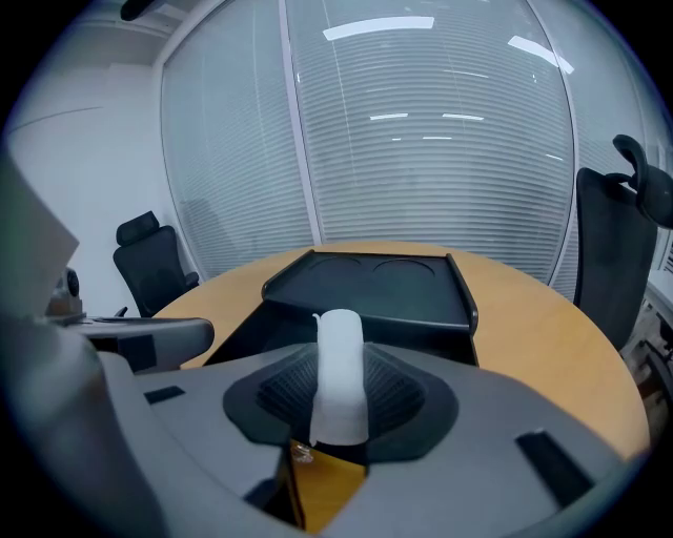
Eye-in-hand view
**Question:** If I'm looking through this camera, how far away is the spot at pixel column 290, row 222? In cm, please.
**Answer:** 61.1

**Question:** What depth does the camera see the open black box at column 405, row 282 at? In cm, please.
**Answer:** 18.0

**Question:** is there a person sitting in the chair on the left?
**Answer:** no, it's empty

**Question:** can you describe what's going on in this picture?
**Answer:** a gripper is holding a white, roughly cylindrical object above a round wooden table with a black box or tray on it. there are black office chairs on either side of the table. behind it are big glass panels with closed blinds.

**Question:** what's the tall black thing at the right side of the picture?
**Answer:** it's an office chair with a headrest.

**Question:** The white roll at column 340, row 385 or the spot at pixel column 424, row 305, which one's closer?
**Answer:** white roll at column 340, row 385

